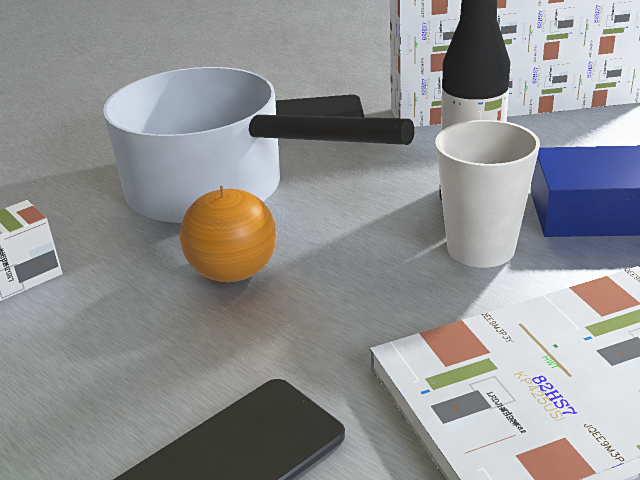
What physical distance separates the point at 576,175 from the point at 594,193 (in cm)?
2.8

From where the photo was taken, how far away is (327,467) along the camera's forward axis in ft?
1.729

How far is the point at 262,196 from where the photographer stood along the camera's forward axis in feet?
2.680

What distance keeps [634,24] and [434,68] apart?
0.752ft

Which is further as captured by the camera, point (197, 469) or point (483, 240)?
point (483, 240)

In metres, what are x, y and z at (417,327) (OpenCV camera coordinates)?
(0.077, 0.069, 0.640)

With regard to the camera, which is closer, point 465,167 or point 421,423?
point 421,423

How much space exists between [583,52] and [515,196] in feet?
1.126

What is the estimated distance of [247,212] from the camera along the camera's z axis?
26.32 inches

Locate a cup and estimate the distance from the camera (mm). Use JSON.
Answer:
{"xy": [484, 189], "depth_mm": 650}

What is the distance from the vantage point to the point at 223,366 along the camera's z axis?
615 millimetres

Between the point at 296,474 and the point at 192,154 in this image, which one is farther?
the point at 192,154

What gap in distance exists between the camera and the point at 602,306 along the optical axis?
61.7 centimetres

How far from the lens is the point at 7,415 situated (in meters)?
0.585

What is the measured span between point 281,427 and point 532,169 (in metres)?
0.292

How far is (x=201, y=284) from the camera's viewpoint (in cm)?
70.6

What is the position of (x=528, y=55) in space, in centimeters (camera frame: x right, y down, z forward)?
(23.4, -20.7, 91.3)

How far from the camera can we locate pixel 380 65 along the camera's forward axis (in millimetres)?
1113
